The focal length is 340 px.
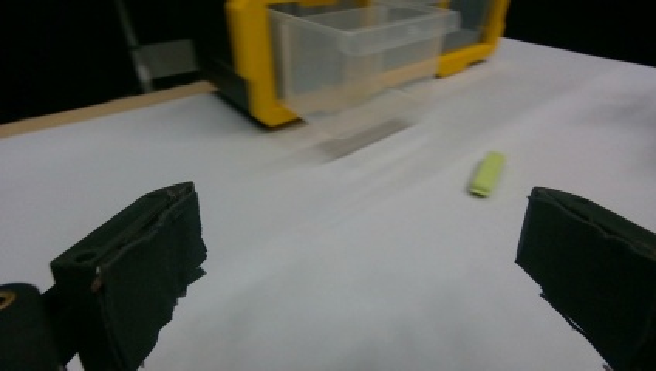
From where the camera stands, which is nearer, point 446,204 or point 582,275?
point 582,275

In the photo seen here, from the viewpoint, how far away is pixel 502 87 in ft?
1.362

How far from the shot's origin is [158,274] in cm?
7.1

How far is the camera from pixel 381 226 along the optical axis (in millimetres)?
217

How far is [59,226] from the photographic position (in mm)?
216

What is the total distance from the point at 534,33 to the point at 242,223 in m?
0.839

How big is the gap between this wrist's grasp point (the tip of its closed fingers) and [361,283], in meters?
0.082

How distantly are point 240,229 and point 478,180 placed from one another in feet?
0.555

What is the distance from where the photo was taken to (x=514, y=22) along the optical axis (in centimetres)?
77.9

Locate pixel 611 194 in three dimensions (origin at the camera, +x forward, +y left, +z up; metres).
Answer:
(0.244, -0.208, -0.006)

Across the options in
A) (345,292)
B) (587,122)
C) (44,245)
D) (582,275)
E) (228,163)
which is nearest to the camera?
(582,275)

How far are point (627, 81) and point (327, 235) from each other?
47.4 cm

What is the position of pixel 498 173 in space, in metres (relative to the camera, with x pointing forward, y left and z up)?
(0.250, -0.127, 0.009)

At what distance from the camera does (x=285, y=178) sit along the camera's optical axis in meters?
0.260

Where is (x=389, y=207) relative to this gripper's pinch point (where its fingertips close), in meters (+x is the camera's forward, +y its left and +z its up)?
(0.118, -0.032, -0.008)

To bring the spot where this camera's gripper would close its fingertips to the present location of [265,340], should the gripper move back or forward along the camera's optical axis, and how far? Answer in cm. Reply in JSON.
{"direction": "forward", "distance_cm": 4.2}

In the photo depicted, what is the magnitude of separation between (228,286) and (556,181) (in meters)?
0.248

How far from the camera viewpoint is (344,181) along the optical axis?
25.6cm

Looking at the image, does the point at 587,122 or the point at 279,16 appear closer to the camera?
the point at 279,16

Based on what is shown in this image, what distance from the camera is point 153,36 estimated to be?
1417 mm

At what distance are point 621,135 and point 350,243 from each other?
299 mm

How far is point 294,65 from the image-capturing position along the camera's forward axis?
0.856 feet

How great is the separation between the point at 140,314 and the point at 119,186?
22.1 centimetres

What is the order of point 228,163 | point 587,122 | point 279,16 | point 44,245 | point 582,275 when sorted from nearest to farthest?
point 582,275
point 44,245
point 279,16
point 228,163
point 587,122

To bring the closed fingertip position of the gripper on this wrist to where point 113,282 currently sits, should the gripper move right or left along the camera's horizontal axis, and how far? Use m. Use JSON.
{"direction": "left", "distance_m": 0.047}

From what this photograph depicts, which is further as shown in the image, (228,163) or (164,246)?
(228,163)

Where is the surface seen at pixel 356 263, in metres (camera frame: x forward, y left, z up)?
(0.192, -0.016, -0.044)
